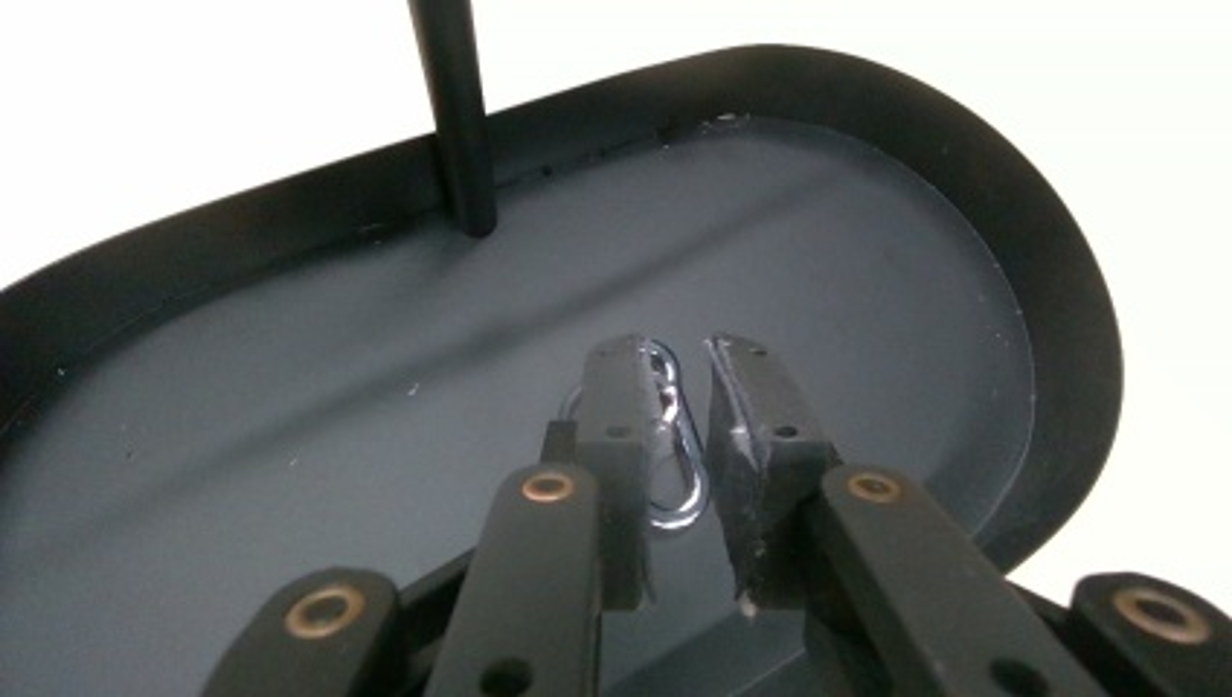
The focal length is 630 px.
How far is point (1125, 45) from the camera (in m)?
0.256
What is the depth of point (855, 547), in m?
0.063
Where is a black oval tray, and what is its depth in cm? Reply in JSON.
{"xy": [1047, 291], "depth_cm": 18.7}
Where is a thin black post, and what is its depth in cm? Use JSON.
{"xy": [454, 117], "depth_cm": 14.5}
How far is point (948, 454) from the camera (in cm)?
17.7
